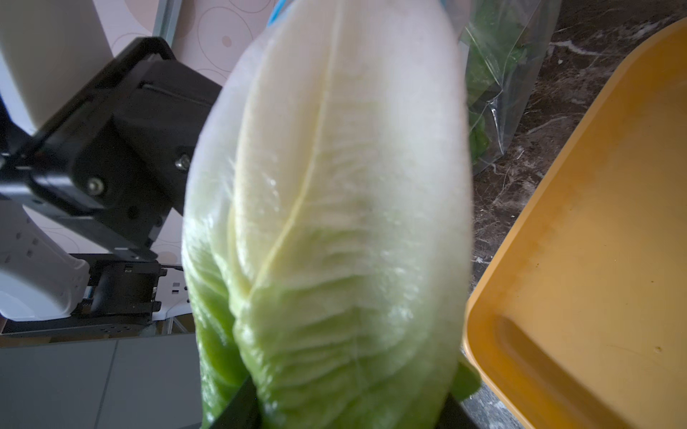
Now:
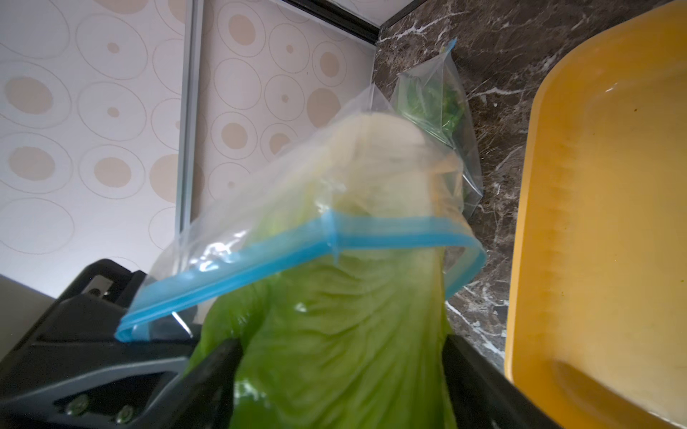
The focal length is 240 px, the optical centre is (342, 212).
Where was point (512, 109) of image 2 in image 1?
[576, 73]
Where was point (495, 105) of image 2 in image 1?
[559, 62]
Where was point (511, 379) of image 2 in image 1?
[466, 320]
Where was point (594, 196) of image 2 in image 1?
[614, 188]
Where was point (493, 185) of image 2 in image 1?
[517, 148]
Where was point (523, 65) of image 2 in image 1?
[615, 23]
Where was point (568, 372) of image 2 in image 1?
[509, 327]
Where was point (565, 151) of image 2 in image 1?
[615, 133]
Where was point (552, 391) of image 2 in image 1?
[491, 337]
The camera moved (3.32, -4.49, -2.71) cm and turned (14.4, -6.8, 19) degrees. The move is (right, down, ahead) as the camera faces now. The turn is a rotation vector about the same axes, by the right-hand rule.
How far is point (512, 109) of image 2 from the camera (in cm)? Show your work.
In image 1: (576, 73)
Lens distortion: small, but non-square pixels can throw off triangulation
Depth by eye ≈ 33.5 cm
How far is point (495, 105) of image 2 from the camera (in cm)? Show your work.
In image 1: (559, 62)
Lens distortion: small, but non-square pixels can throw off triangulation
Depth by eye ≈ 35.7 cm
